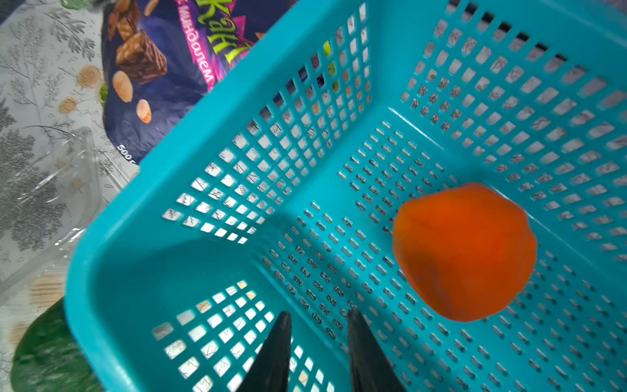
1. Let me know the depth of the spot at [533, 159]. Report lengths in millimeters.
153 mm
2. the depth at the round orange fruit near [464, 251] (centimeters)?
10.8 cm
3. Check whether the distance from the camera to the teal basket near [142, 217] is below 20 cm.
yes
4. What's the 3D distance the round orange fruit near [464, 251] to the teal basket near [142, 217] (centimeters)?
15.7 cm
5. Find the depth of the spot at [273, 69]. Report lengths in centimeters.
11.0 cm
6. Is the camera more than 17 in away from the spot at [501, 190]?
no
